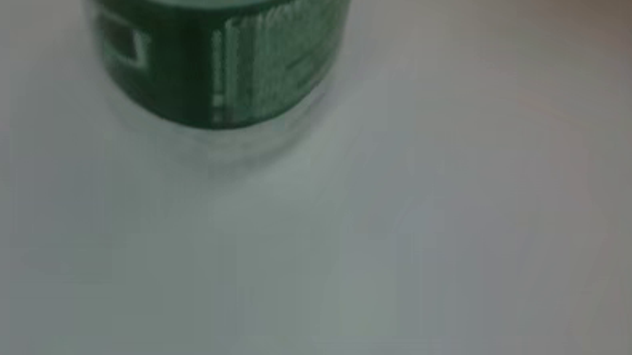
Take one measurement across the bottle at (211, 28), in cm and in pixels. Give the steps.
True span ≈ 5.3 cm
Edges: (93, 28), (343, 28)
Span in the image = 343 − 93 = 250 px
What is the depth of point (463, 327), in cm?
24.1
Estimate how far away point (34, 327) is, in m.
0.243
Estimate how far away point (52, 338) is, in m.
0.242
